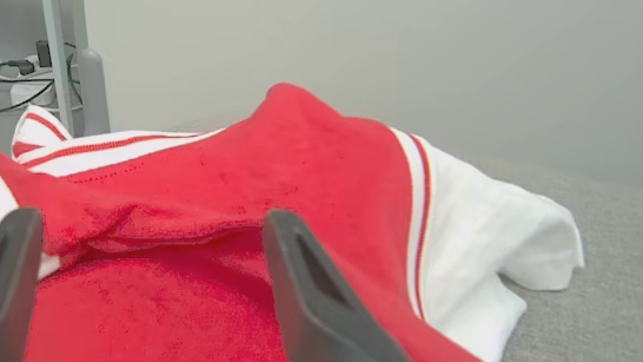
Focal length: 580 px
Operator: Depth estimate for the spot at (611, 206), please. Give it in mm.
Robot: about 374 mm
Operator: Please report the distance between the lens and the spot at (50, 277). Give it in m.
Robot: about 0.163 m
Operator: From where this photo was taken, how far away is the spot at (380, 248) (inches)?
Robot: about 7.9 in
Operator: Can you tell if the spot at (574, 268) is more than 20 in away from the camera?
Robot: nope
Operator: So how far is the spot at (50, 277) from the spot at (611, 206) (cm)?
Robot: about 32.0 cm
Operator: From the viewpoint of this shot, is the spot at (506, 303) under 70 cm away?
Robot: yep
